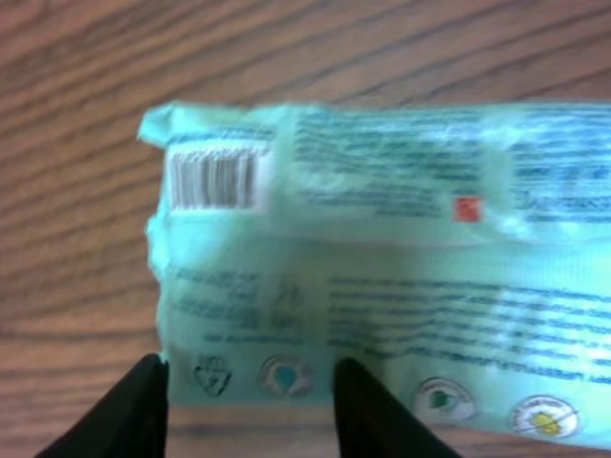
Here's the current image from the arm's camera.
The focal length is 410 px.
the point at <122, 144> distance from lens - 12.4 centimetres.
the point at <35, 201> depth - 12.6 centimetres.
depth at the point at <488, 52> - 11.6 centimetres.
the point at <42, 163> distance to camera - 12.5 centimetres.
distance the point at <204, 190> to the point at <122, 144> - 4.2 centimetres.
